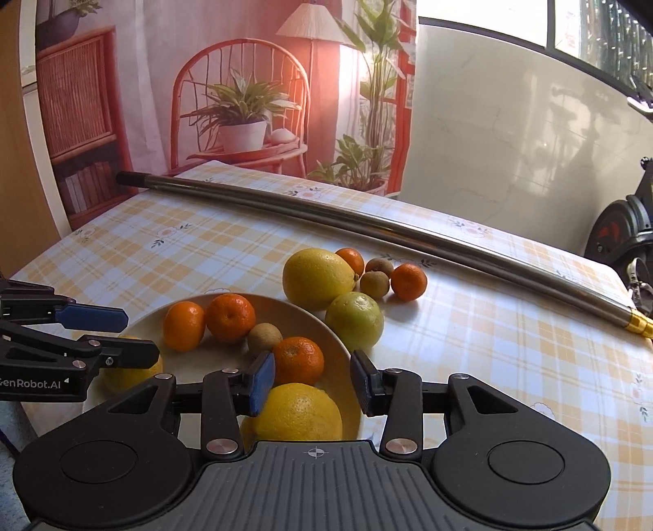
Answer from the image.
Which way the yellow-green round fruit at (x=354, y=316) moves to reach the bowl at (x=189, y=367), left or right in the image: left.
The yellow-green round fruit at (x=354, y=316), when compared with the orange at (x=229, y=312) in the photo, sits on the right.
